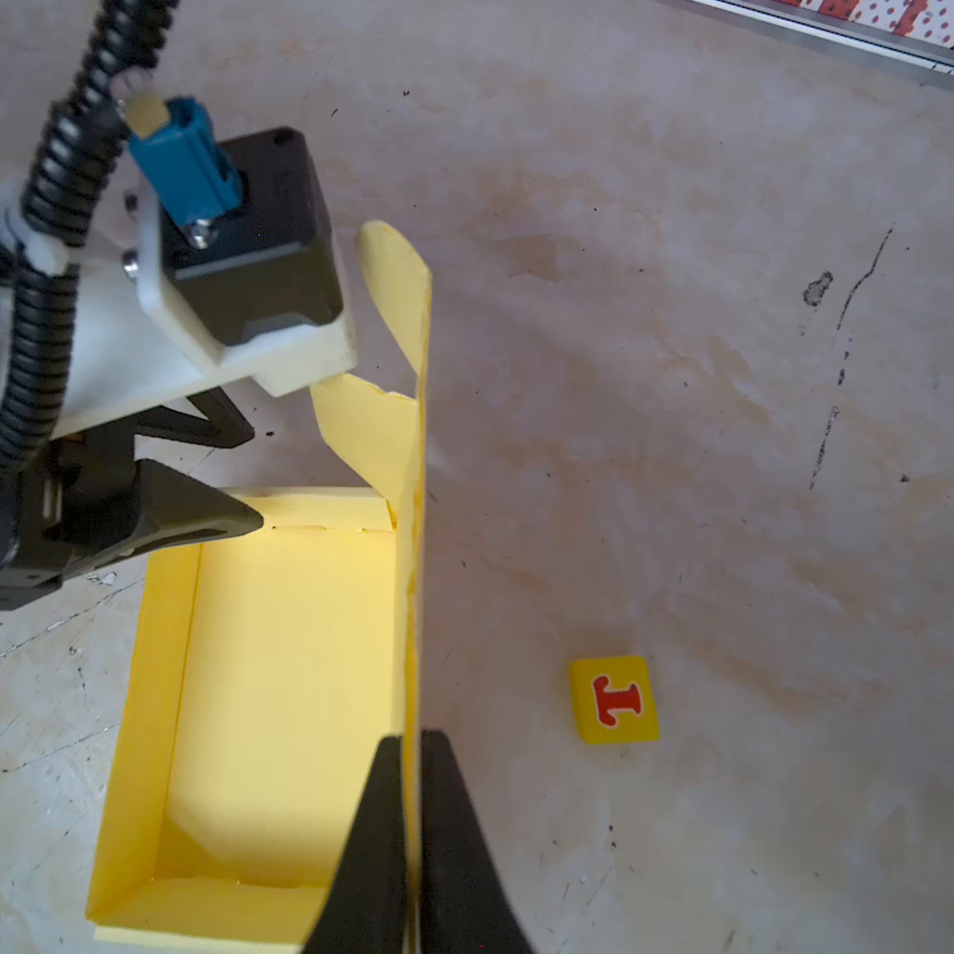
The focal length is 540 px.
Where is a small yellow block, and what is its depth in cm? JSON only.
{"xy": [614, 713], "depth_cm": 21.2}
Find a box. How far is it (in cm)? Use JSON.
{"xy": [275, 673], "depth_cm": 24.5}
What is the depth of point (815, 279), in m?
0.28
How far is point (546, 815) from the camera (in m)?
0.22
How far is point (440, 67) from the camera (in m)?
0.35
